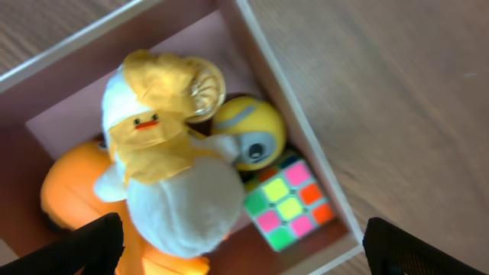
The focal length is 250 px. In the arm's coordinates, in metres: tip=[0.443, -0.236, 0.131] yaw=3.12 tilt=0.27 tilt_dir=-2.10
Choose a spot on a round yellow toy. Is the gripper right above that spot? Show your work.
Round yellow toy: at (247, 118)
Where the gripper would land: (230, 167)
Offset right in the image ≈ 0.012 m
Offset up in the image ≈ 0.029 m
Image right, in the arm's axes = (cos(yaw), sin(yaw)) = (cos(3.12), sin(3.12)) = (-1.000, 0.022)
Image up, in the arm's axes = (-sin(yaw), cos(yaw)) = (-0.022, -1.000)
Move = offset right × image right + offset up × image up = 0.012 × (-1.000, 0.022) + 0.029 × (-0.022, -1.000) = (-0.013, -0.029) m
Target = tip + move = (0.443, -0.236) + (-0.013, -0.029) = (0.430, -0.265) m
Distance to move = √((-0.013)² + (-0.029)²) = 0.032 m
Lined up (within 0.02 m)? 0.032 ≥ 0.02, so no
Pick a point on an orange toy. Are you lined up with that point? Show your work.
Orange toy: at (72, 205)
Where the gripper would land: (230, 167)
Offset right in the image ≈ -0.104 m
Offset up in the image ≈ -0.026 m
Image right, in the arm's axes = (cos(yaw), sin(yaw)) = (cos(3.12), sin(3.12)) = (-1.000, 0.022)
Image up, in the arm's axes = (-sin(yaw), cos(yaw)) = (-0.022, -1.000)
Move = offset right × image right + offset up × image up = -0.104 × (-1.000, 0.022) + (-0.026) × (-0.022, -1.000) = (0.105, 0.024) m
Target = tip + move = (0.443, -0.236) + (0.105, 0.024) = (0.548, -0.212) m
Distance to move = √(0.105² + 0.024²) = 0.108 m
Lined up (within 0.02 m)? 0.108 ≥ 0.02, so no
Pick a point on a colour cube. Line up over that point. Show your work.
Colour cube: at (289, 209)
Where the gripper would land: (230, 167)
Offset right in the image ≈ 0.045 m
Offset up in the image ≈ -0.038 m
Image right, in the arm's axes = (cos(yaw), sin(yaw)) = (cos(3.12), sin(3.12)) = (-1.000, 0.022)
Image up, in the arm's axes = (-sin(yaw), cos(yaw)) = (-0.022, -1.000)
Move = offset right × image right + offset up × image up = 0.045 × (-1.000, 0.022) + (-0.038) × (-0.022, -1.000) = (-0.044, 0.039) m
Target = tip + move = (0.443, -0.236) + (-0.044, 0.039) = (0.399, -0.197) m
Distance to move = √((-0.044)² + 0.039²) = 0.059 m
Already lined up (within 0.02 m)? 0.059 ≥ 0.02, so no
